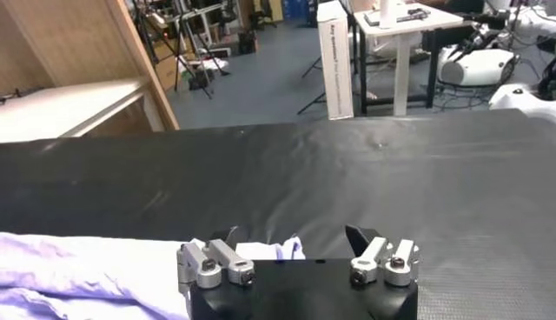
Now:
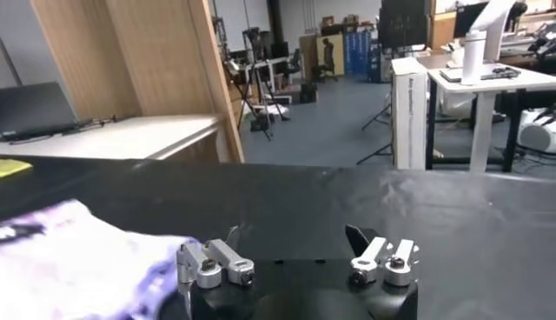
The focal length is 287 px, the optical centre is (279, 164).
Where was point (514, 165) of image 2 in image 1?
[435, 100]
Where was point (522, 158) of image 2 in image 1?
[442, 93]
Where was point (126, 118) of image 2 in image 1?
[33, 91]
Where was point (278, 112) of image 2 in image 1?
[216, 67]
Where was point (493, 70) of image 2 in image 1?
[408, 12]
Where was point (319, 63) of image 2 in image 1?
[255, 8]
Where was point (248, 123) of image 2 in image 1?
[185, 82]
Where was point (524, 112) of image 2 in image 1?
[443, 49]
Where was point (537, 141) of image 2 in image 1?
[453, 76]
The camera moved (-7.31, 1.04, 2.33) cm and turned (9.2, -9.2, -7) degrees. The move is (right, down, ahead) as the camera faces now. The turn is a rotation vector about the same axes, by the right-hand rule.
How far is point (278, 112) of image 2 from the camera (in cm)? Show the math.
Match in image 1: (216, 67)
Lens distortion: small
Without the rotation = (216, 67) rotated by (-9.2, 9.2, 7) degrees = (273, 114)
Shift in x = 273 − 278 = -5 px, too small to triangulate
Estimated depth ≈ 431.6 cm
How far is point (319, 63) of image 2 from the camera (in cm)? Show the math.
Match in image 1: (255, 8)
Lens distortion: small
Without the rotation = (255, 8) rotated by (-9.2, 9.2, 7) degrees = (317, 64)
Shift in x = 317 − 319 = -2 px, too small to triangulate
Estimated depth ≈ 679.9 cm
